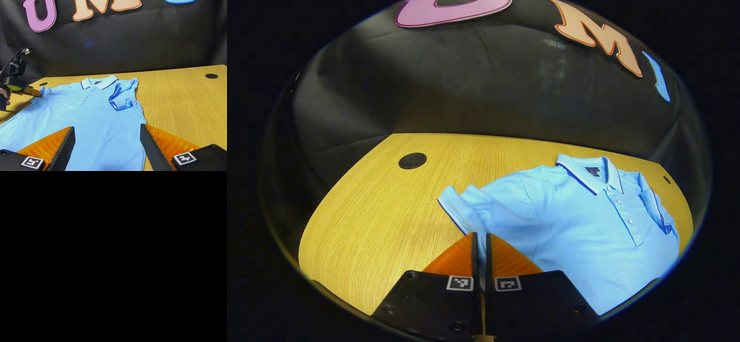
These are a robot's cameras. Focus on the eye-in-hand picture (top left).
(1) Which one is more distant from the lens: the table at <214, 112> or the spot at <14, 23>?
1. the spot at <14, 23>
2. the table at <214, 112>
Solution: 1
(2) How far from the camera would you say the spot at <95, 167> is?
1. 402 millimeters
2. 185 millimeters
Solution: 2
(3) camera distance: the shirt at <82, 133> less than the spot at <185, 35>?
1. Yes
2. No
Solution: 1
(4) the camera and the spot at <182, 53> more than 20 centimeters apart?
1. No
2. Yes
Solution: 2
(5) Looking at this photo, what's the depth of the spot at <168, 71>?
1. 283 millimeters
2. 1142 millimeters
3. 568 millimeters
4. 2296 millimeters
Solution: 3
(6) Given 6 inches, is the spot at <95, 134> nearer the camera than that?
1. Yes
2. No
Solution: 2
